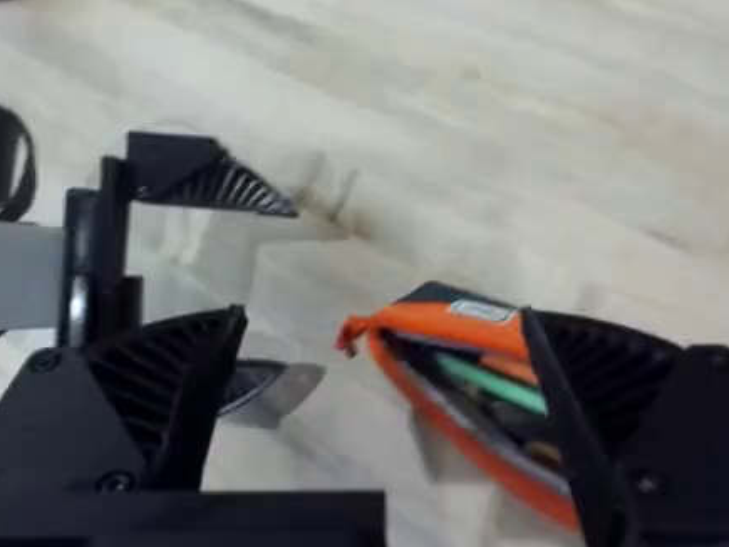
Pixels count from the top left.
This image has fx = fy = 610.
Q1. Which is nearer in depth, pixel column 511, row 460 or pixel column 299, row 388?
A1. Pixel column 511, row 460.

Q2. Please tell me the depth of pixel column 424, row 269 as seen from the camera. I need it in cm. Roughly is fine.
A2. 43 cm.

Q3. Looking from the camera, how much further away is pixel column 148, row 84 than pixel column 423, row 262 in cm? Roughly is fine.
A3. 11 cm.

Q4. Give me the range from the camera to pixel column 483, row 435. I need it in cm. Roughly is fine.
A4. 33 cm.

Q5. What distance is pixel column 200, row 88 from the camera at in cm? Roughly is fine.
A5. 53 cm.

